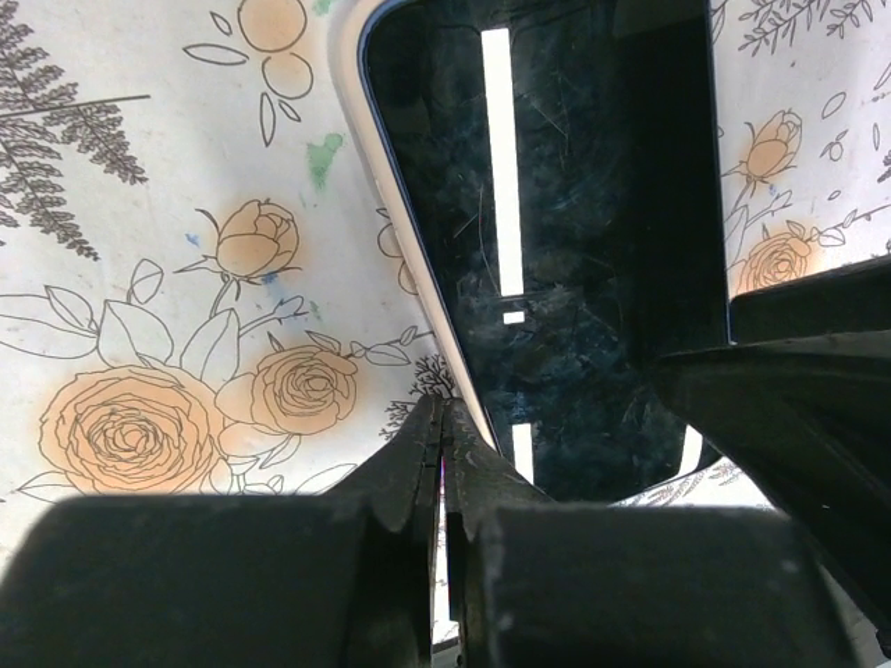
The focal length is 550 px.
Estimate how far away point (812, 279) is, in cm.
13.1
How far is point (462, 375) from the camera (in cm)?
13.5
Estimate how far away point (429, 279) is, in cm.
12.4
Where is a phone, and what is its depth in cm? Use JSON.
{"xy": [536, 132], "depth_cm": 11.1}
